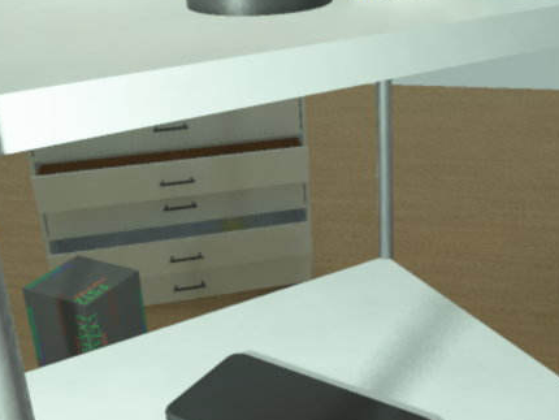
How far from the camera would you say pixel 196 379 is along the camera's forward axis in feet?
1.678

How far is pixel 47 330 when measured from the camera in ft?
2.438

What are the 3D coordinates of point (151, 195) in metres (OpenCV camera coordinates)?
(-0.396, -0.046, 2.532)

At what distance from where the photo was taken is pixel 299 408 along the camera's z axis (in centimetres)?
46.3

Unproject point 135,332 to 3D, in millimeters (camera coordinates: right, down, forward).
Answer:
(-133, 113, 765)

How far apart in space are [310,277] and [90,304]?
214.3cm

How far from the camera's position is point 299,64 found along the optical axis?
0.253 metres

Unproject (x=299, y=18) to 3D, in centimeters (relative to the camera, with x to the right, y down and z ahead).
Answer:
(0.7, -7.1, 29.2)

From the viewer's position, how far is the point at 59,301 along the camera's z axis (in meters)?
0.717

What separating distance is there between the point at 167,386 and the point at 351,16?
0.296 metres

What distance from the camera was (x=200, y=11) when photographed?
310mm

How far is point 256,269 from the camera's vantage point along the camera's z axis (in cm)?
277.8

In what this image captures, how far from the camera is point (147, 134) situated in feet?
8.449

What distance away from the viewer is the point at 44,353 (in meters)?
0.759
